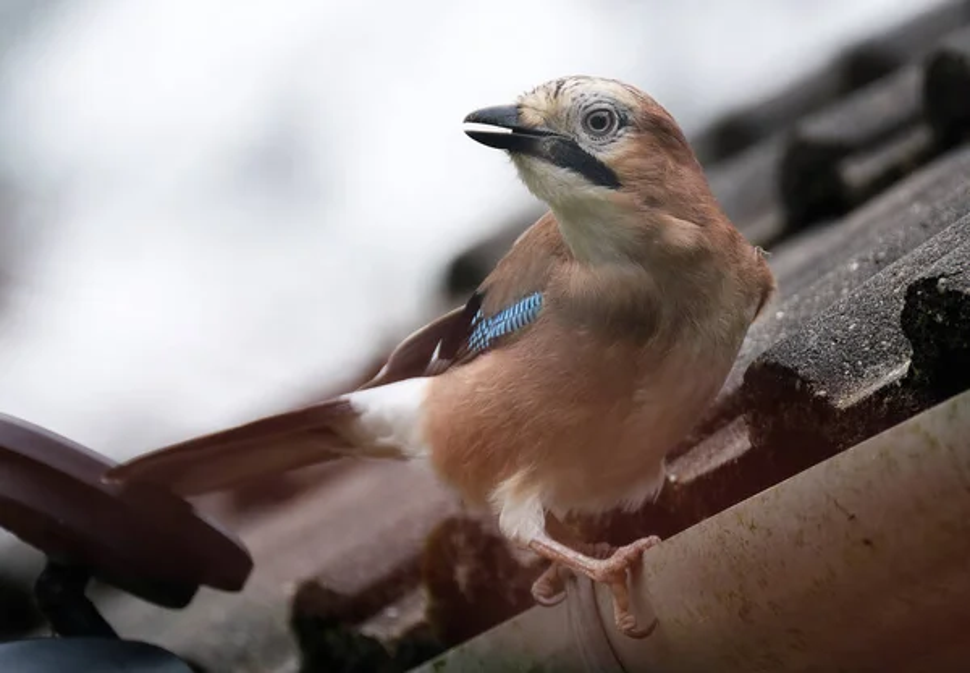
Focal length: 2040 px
Input: Tell me the distance from the camera to the bird.
Output: around 62 centimetres
